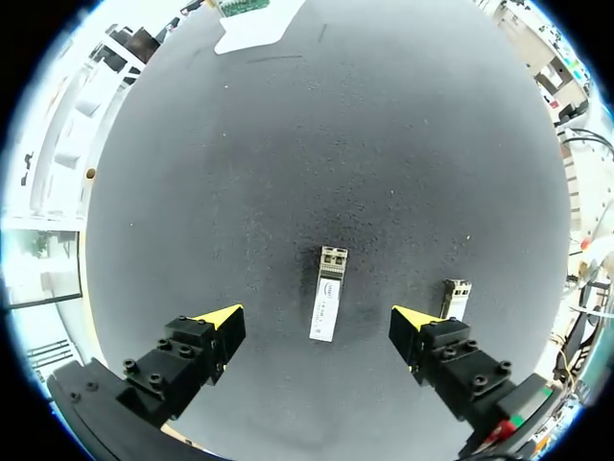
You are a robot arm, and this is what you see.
Q1. Find the depth of pixel (258, 348).
A1. 12.4 cm

Q2. How far off is pixel (449, 161) from whoever took this picture?
A2. 11.2 cm

Q3. how far away is pixel (298, 361) from pixel (211, 225)
A3. 11.4 cm

Q4. Say whether pixel (365, 165) is located less than 20 cm from the camera that shot this. Yes or no?
A4. yes

